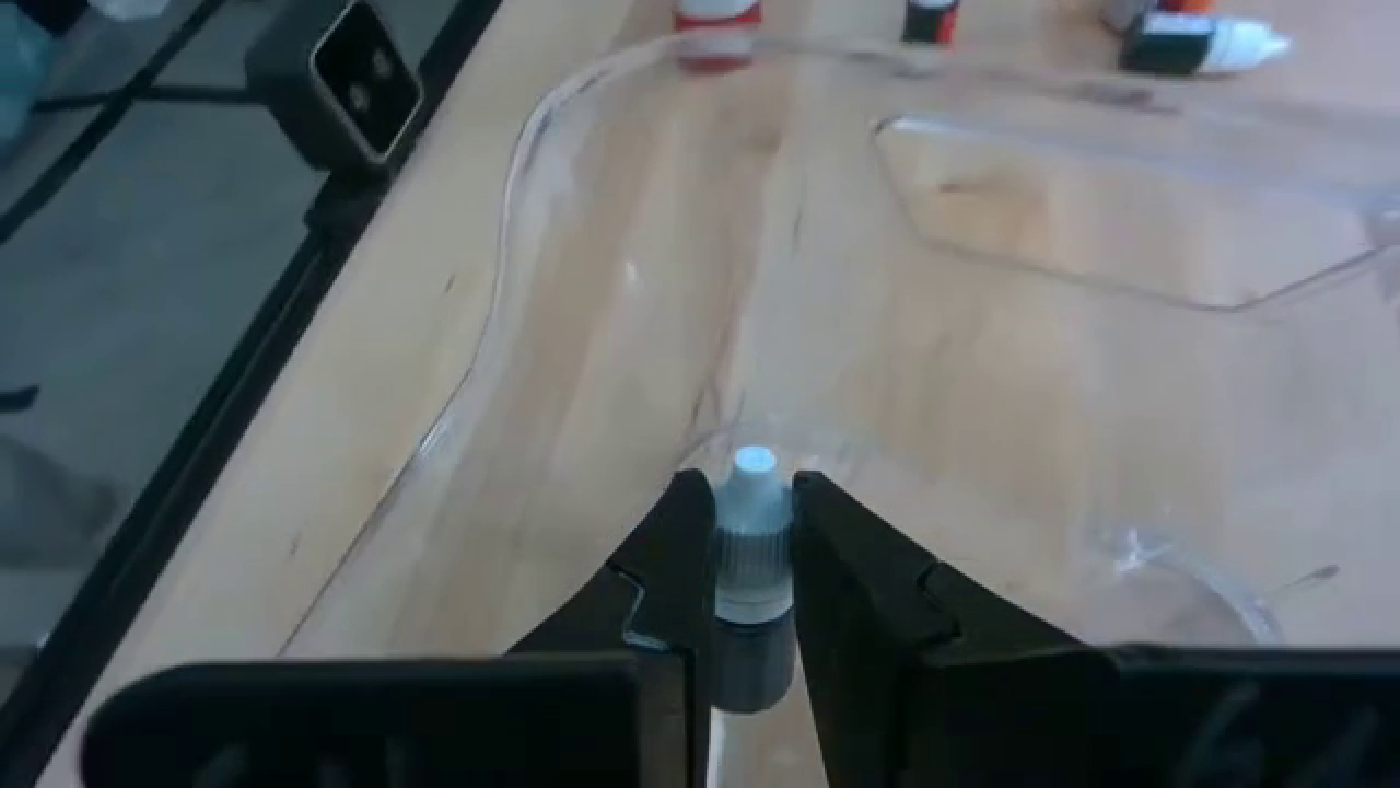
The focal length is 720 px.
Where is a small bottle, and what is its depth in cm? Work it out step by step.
Location: (1177, 44)
Edges: (1124, 40), (1288, 51)
Size in the image = sqrt((1288 - 1124)^2 + (51 - 40)^2) = 164 px
Actual size: about 5.3 cm
Depth = focal length * actual size / size in the image = 720 * 5.3 / 164 = 23.3 cm
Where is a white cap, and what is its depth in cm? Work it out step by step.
Location: (751, 495)
Edges: (753, 447), (753, 622)
Size in the image = 622 - 447 = 175 px
Actual size: about 2.4 cm
Depth = focal length * actual size / size in the image = 720 * 2.4 / 175 = 9.9 cm
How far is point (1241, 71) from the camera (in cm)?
24.9
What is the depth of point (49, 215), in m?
1.590
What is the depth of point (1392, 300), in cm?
19.6
